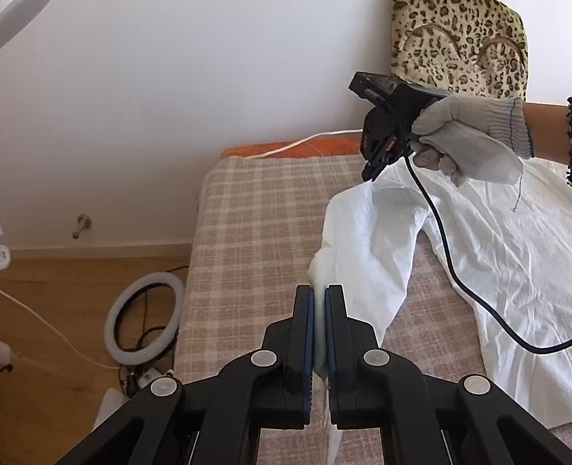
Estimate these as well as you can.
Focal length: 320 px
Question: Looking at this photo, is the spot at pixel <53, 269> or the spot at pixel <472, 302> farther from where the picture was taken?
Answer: The spot at pixel <53, 269>

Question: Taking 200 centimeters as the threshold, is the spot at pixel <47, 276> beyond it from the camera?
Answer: No

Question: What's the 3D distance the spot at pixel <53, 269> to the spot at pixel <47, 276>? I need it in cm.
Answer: 3.6 centimeters

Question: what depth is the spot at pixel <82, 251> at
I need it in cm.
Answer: 84.1 centimeters

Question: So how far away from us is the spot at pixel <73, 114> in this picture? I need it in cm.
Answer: 59.2 centimeters

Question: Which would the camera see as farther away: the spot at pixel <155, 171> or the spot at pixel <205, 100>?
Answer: The spot at pixel <155, 171>

